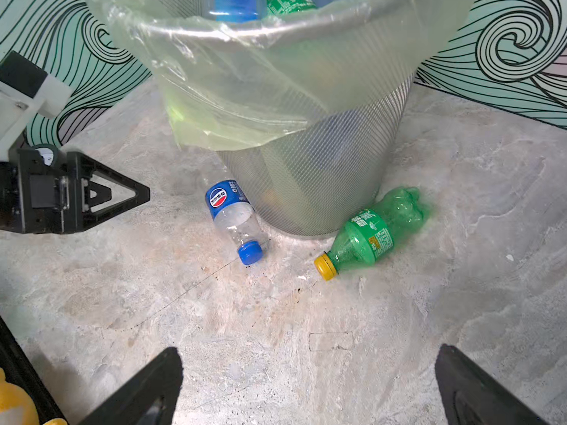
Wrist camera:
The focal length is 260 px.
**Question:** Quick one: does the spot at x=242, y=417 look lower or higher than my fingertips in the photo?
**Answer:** lower

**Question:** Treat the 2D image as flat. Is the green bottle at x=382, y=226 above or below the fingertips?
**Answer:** above

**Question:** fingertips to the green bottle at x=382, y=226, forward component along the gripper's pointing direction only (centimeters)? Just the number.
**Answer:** 20.8

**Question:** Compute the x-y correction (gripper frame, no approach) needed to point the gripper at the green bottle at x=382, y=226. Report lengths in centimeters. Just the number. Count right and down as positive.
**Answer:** 9.3, 6.4

